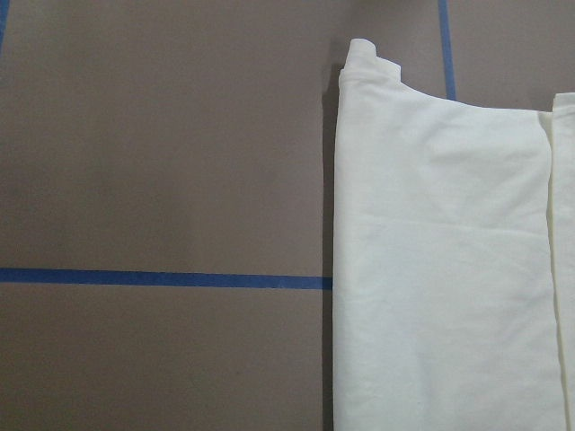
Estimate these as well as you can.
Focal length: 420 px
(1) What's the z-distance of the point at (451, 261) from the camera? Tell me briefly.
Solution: Roughly 35.6 centimetres from the viewpoint.
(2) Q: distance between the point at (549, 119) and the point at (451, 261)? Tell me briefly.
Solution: Close to 19.4 centimetres.
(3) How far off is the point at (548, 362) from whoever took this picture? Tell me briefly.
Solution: Approximately 35.3 centimetres.
